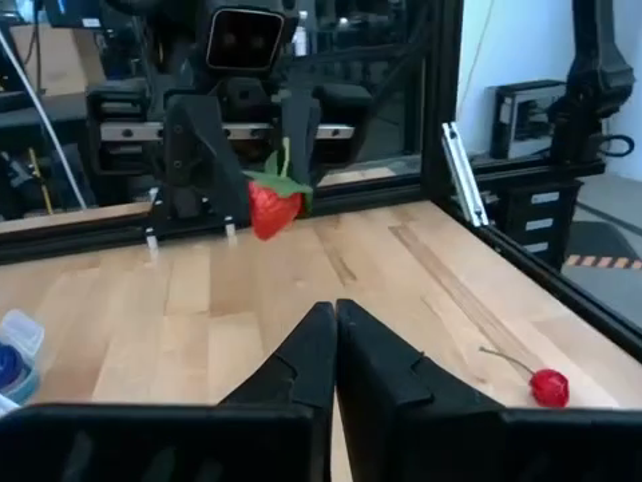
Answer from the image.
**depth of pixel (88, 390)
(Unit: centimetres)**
34.0 cm or so.

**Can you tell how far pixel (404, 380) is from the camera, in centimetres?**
Close to 6.6 cm.

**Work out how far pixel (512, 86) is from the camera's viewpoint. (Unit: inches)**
It's 130.3 in away.

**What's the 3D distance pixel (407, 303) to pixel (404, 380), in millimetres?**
Roughly 371 mm in a straight line.

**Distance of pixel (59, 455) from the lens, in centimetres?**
The depth is 3.4 cm.

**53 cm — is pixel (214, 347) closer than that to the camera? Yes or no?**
yes

